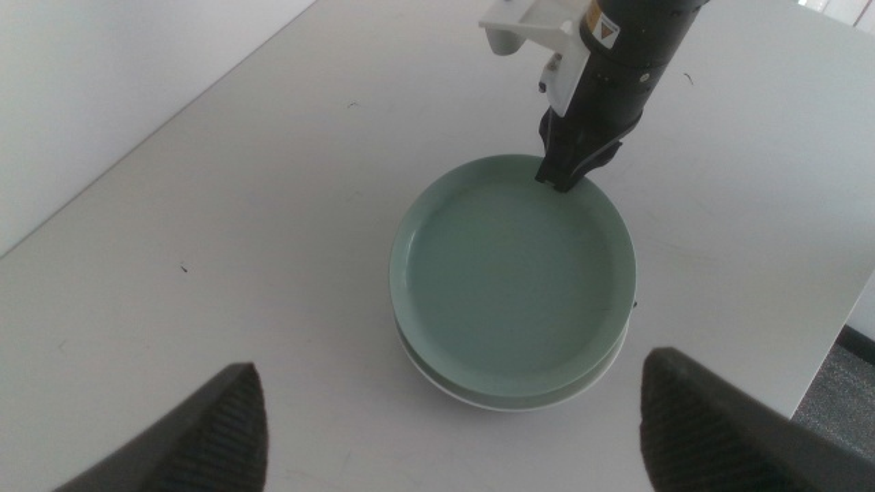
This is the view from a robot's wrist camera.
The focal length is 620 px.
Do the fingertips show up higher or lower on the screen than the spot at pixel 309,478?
higher

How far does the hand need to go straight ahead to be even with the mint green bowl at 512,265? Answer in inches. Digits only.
12.7

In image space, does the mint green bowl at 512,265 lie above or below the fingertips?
above

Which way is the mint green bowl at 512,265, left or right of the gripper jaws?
right

